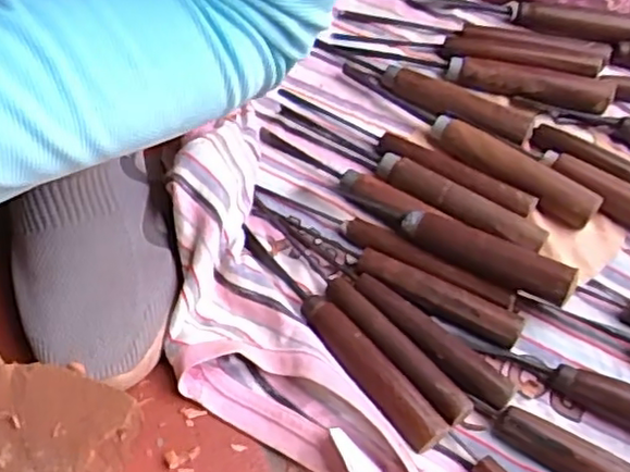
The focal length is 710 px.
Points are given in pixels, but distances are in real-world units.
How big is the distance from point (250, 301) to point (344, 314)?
5.4cm

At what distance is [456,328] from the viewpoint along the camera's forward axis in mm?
409

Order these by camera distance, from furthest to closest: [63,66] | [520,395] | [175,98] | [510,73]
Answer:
[510,73] > [520,395] > [175,98] > [63,66]

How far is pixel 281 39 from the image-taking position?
10.72 inches

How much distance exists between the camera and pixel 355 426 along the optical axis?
0.368 metres

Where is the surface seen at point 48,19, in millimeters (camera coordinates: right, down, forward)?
(-82, -66, 225)

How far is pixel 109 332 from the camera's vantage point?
0.364 metres

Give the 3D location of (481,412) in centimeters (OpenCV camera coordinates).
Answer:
(9.1, 9.8, 38.5)

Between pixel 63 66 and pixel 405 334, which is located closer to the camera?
pixel 63 66

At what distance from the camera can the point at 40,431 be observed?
0.952ft

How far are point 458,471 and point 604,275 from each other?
0.172 meters

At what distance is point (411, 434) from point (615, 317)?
0.157 m

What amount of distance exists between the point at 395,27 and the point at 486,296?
0.814 ft

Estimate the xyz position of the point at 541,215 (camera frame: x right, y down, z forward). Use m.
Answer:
(0.143, -0.011, 0.467)

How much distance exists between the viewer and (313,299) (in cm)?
40.6

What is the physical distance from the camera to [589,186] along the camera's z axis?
0.488m

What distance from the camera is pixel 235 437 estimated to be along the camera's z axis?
37.0 centimetres

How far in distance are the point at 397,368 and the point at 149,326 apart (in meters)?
0.137

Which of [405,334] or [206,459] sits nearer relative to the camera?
[206,459]

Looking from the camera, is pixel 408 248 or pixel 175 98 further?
pixel 408 248

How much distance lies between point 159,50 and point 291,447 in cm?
21.8

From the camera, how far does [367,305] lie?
0.412 metres

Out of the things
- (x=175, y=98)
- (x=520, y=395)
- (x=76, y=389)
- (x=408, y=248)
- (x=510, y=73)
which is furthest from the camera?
(x=510, y=73)
